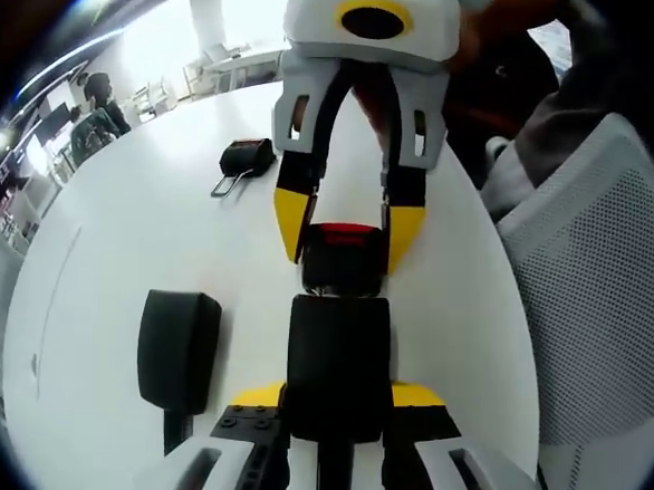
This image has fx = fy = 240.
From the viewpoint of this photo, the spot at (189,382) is 0.097 metres away.
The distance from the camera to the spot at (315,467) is 0.086 metres.
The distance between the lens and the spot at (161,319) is 0.110 metres.
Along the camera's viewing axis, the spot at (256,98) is 0.400 metres out.
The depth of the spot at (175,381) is 0.093 metres.
